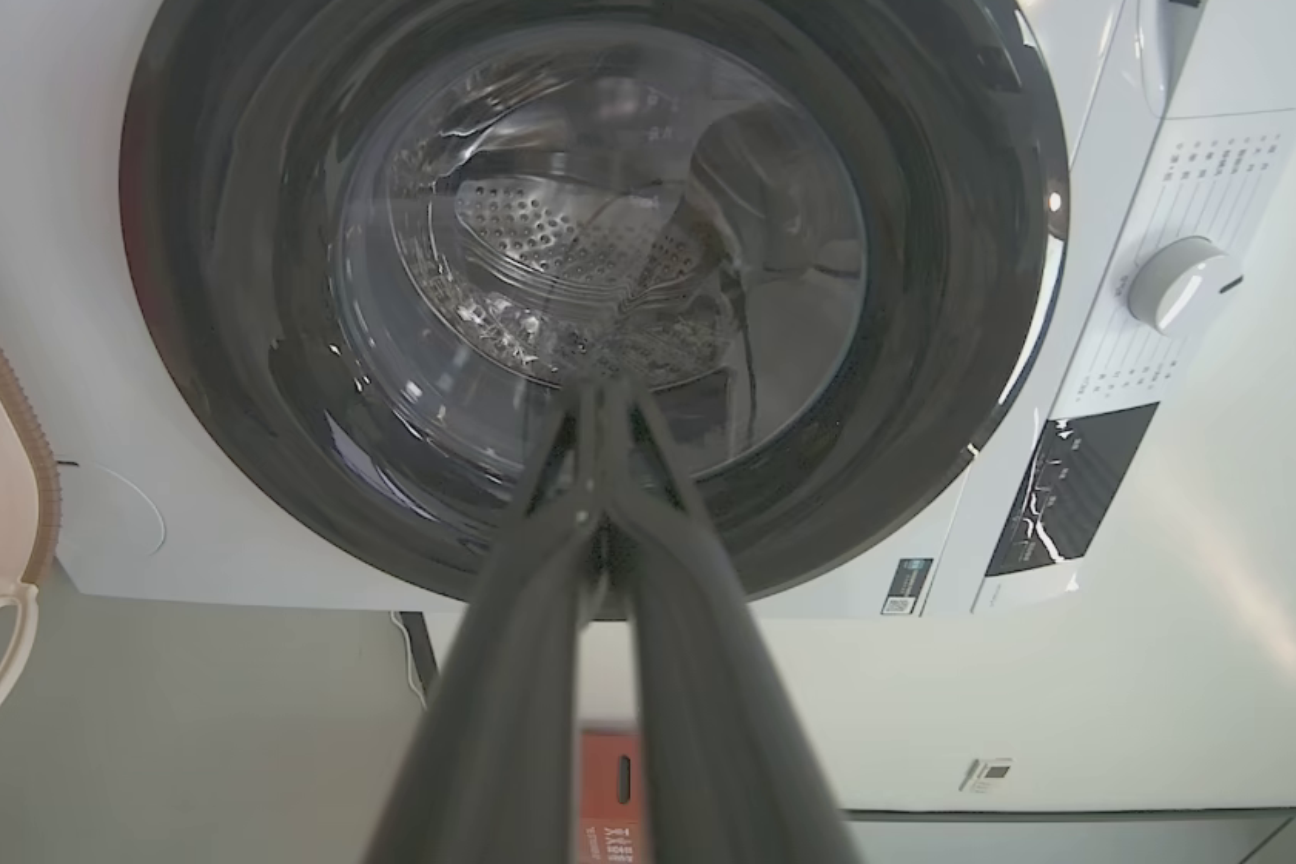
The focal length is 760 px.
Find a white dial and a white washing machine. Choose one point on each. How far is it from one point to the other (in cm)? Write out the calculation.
White dial: pixel (1191, 273), depth ≈ 43.0 cm
White washing machine: pixel (418, 83), depth ≈ 39.8 cm
Difference across the image ≈ 44.7 cm
Depth difference = 43.0 − 39.8 = 3.2 cm
Straight-line distance = √(difference across the image² + depth difference²) = √(44.7² + 3.2²) = 44.8 cm
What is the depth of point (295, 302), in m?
0.443
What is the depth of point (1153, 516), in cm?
62.0
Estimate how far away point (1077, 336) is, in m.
0.473
